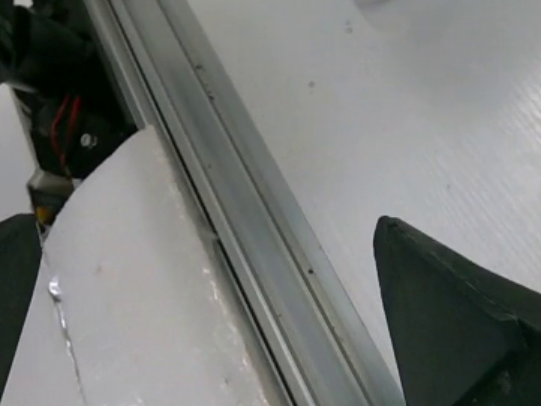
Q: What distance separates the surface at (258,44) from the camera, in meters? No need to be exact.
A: 0.38 meters.
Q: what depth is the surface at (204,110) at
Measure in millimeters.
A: 410 millimeters.
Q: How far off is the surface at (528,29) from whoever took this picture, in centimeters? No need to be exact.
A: 29 centimeters.
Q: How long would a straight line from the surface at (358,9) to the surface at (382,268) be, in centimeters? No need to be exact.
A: 24 centimeters.
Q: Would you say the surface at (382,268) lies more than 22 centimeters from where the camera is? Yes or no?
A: No.
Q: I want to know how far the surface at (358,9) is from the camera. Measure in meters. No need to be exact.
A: 0.34 meters.
